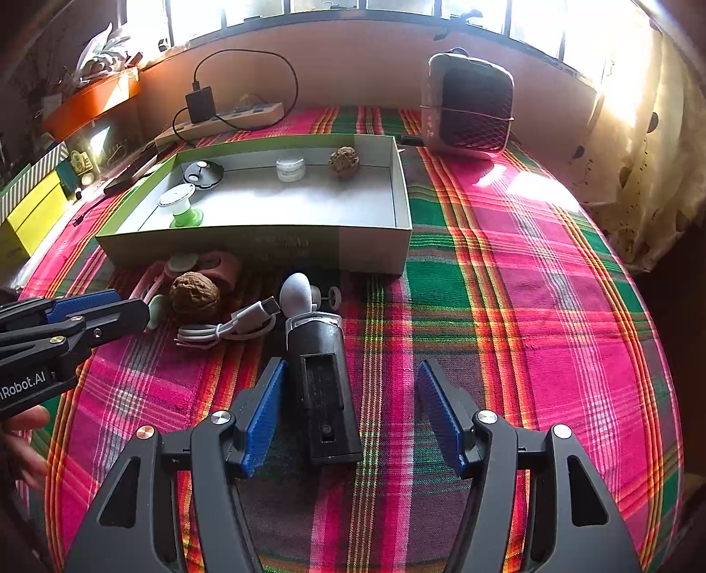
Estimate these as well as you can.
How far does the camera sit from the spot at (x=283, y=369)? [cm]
11.0 centimeters
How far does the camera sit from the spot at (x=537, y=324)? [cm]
13.9 centimeters
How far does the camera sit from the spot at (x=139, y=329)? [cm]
11.5 centimeters
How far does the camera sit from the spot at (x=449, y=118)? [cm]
23.9 centimeters
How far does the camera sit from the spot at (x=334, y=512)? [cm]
8.5 centimeters
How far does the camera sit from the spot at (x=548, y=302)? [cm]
14.9 centimeters
